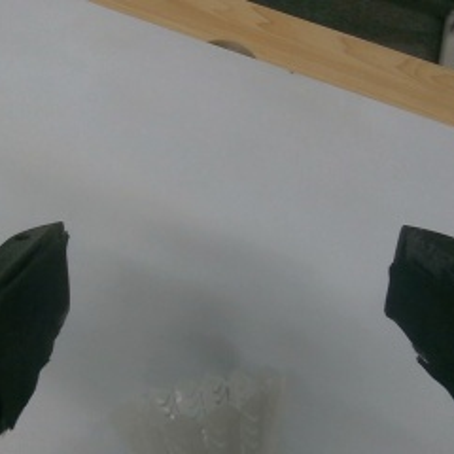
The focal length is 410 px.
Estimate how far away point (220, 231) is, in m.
0.221
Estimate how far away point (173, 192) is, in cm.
22.9
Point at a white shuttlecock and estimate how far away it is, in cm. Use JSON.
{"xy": [210, 417], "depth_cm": 17.6}
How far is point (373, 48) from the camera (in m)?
0.349
